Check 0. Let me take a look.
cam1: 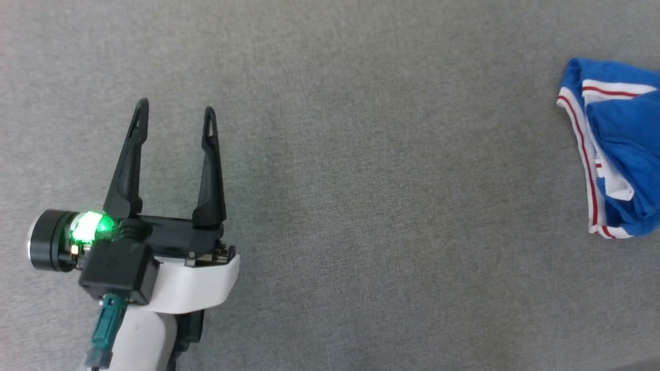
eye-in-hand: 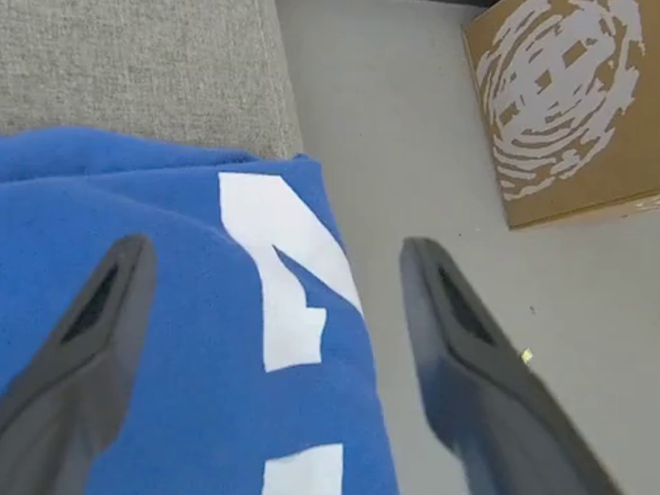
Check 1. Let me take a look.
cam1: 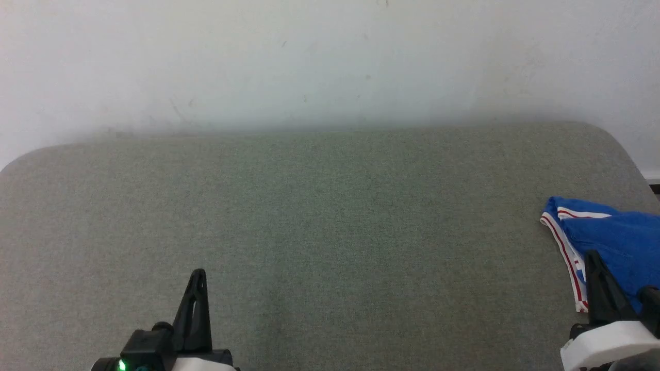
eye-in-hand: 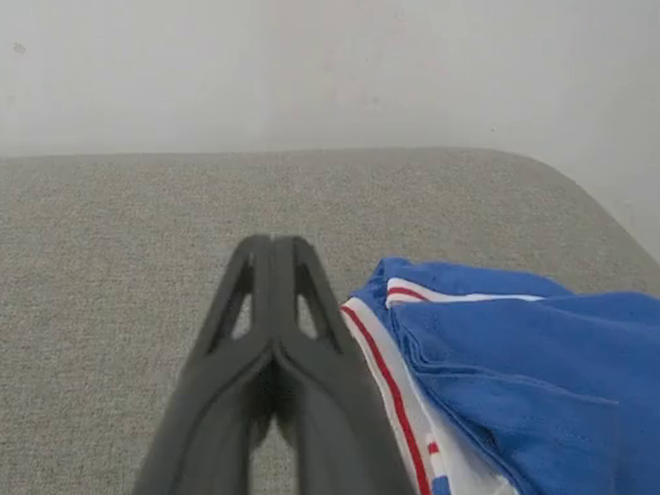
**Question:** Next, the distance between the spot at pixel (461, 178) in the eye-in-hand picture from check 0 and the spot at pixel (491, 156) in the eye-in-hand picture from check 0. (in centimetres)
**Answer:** roughly 5.3 cm

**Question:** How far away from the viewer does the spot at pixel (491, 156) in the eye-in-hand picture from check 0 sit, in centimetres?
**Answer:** It's roughly 71.6 cm from the lens.

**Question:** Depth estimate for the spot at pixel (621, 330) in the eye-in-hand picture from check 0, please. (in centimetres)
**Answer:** 75.2 cm, roughly.

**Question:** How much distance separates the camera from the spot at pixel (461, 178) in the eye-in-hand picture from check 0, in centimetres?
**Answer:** I'd say 69.0 cm.

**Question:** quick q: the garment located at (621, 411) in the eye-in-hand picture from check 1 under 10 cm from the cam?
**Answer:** no

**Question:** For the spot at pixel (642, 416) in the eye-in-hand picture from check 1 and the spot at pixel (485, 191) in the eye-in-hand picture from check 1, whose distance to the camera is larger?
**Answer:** That would be the spot at pixel (485, 191) in the eye-in-hand picture from check 1.

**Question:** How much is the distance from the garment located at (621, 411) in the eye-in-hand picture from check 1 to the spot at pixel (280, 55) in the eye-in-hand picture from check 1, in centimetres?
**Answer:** Somewhere around 41.2 cm.

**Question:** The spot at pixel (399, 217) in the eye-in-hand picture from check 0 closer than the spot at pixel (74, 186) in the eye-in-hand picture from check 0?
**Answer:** no

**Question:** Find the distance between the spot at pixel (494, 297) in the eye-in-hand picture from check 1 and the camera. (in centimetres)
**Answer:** 30.1 cm.

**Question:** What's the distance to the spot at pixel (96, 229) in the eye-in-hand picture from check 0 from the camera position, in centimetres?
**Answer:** Estimated at 15.0 cm.

